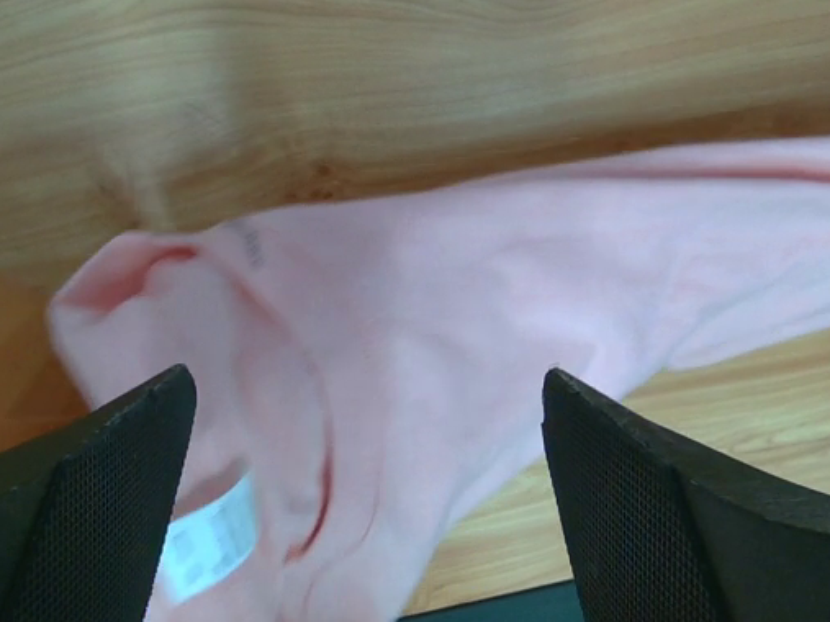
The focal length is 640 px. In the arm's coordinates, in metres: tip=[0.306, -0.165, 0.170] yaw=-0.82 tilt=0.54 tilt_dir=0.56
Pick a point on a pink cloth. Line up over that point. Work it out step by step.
Pink cloth: pixel (401, 342)
Spot straight below the gripper: (334, 245)
Error right in the image ≈ 0.029 m
Error up in the image ≈ -0.044 m
Image right, in the arm's axes = (cos(yaw), sin(yaw)) = (cos(-0.82), sin(-0.82)) = (0.682, -0.731)
Image up, in the arm's axes = (-sin(yaw), cos(yaw)) = (0.731, 0.682)
Move = error right * image right + error up * image up = 0.029 * (0.682, -0.731) + (-0.044) * (0.731, 0.682) = (-0.012, -0.051) m
Goal = tip + move = (0.306, -0.165) + (-0.012, -0.051) = (0.294, -0.216) m
Distance to move = sqrt((-0.012)^2 + (-0.051)^2) = 0.052 m
Lined up to begin with (within 0.02 m)? 0.052 >= 0.02, so no
